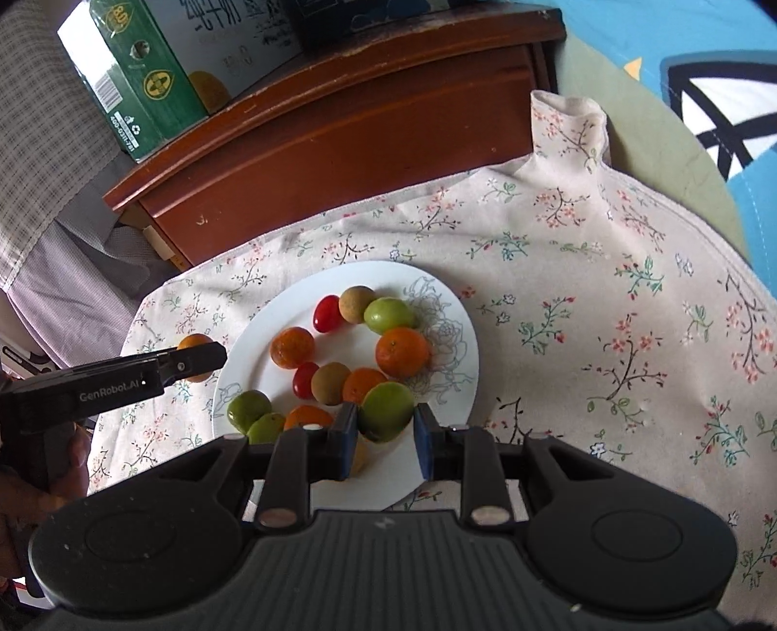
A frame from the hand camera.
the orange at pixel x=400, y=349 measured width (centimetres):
3.2
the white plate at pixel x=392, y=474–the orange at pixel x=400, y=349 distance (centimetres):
7.5
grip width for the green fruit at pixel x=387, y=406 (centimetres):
1.9
